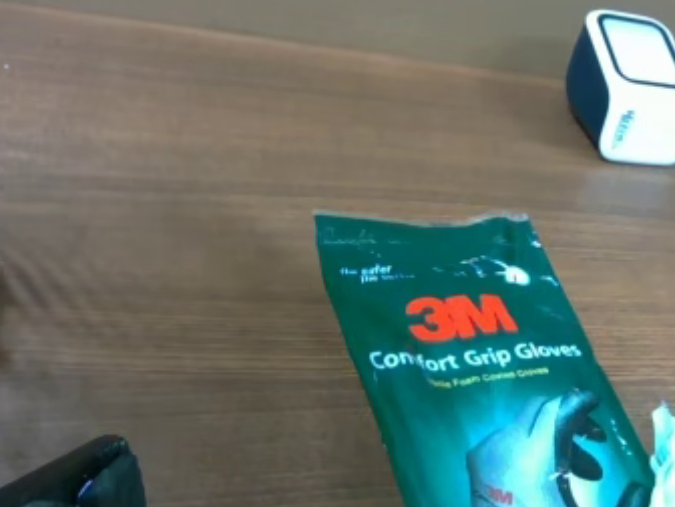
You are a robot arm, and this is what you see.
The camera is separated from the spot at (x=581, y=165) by 506 millimeters.
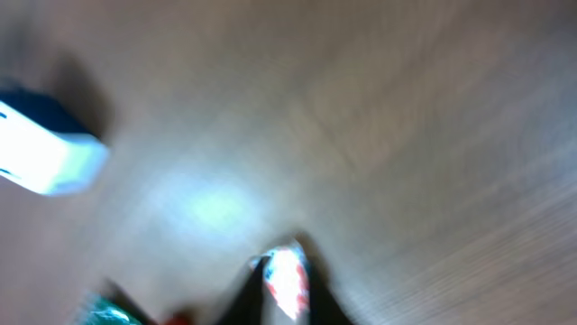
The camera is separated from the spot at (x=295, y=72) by 287 millimeters.
